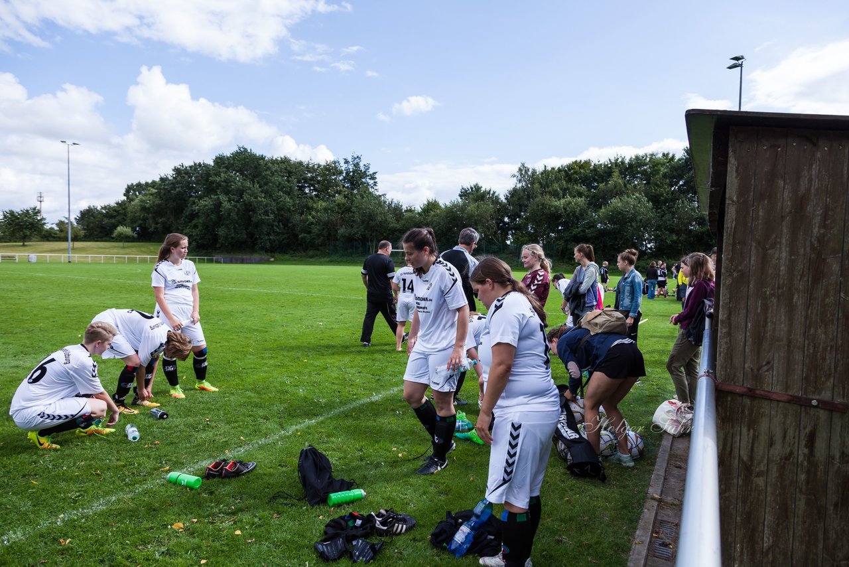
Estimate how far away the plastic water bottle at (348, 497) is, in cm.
414.8
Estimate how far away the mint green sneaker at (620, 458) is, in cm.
501.6
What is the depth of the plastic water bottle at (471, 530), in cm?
355.3
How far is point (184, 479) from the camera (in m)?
4.383
